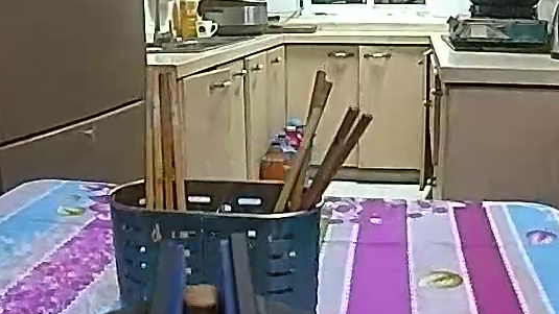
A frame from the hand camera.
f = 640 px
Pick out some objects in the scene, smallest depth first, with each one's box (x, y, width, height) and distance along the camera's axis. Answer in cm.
- blue plastic basket: [111, 179, 210, 133], 41.1 cm
- wooden cabinet: [180, 62, 75, 118], 230.7 cm
- wooden cabinet: [244, 48, 42, 129], 298.7 cm
- wooden cabinet: [354, 45, 75, 126], 316.4 cm
- wooden cabinet: [286, 43, 73, 116], 326.5 cm

